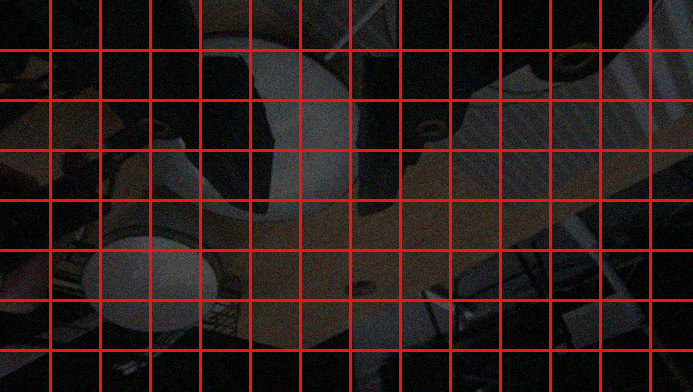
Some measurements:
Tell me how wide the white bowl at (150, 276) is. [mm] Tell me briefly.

About 115 mm.

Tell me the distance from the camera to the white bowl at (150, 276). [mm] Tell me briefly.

Approximately 322 mm.

